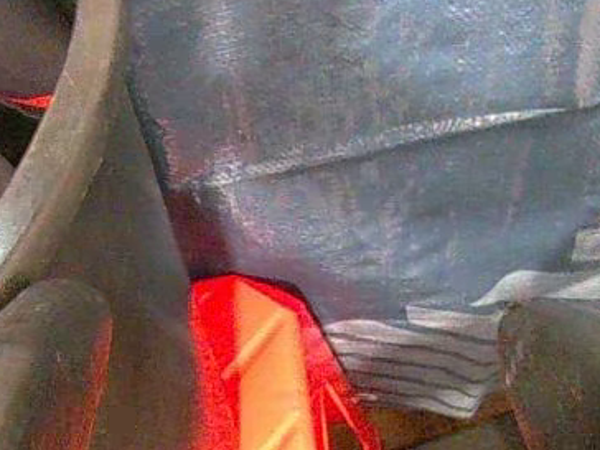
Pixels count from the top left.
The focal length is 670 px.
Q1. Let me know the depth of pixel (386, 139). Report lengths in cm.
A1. about 33.6 cm

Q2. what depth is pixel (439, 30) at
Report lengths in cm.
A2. about 28.9 cm

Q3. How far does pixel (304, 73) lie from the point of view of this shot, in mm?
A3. about 285 mm

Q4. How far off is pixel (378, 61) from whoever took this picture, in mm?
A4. about 292 mm

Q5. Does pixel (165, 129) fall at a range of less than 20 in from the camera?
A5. yep

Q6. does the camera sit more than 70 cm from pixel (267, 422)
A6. nope

